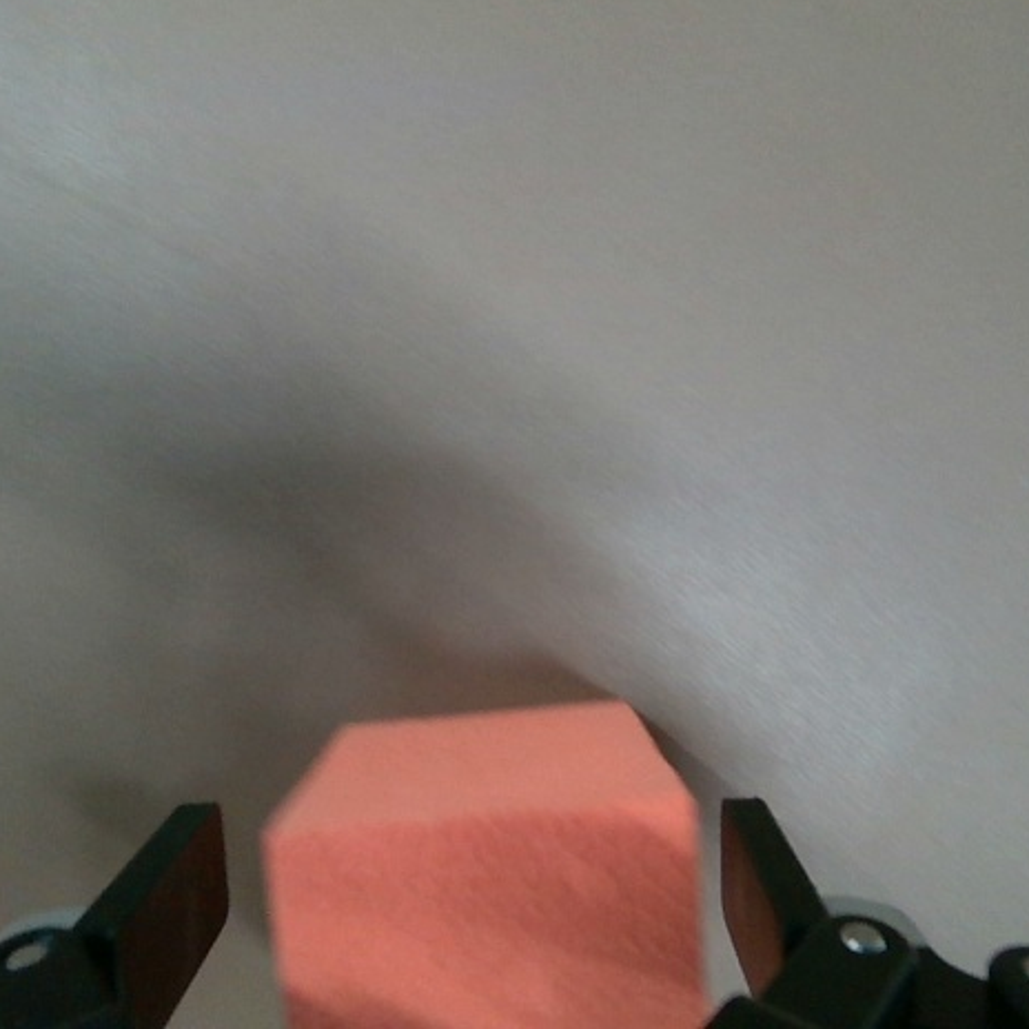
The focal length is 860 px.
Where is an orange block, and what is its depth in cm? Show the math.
Position in the image: (488, 868)
Edge pixels: (268, 887), (698, 862)
Apparent size = √((698 - 268)² + (887 - 862)²) = 431 px
Physical size ≈ 5.8 cm
Distance from the camera = focal length × physical size / apparent size = 860 × 5.8 / 431 = 11.6 cm
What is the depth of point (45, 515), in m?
0.176
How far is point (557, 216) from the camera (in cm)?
17.9
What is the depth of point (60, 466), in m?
0.176
